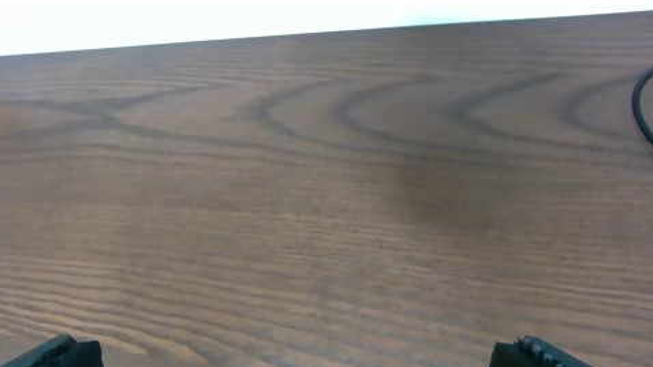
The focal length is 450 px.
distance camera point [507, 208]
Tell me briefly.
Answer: 15.1in, roughly.
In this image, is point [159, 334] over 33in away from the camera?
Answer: No
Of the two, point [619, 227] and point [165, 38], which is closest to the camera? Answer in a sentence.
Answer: Point [619, 227] is closer to the camera.
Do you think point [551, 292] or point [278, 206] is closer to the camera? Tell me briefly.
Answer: Looks like point [551, 292].
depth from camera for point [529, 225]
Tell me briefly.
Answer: 14.7in from the camera.
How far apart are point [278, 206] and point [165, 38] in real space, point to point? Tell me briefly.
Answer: About 10.5in, straight-line.
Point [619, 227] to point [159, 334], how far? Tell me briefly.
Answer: Close to 15.7in.
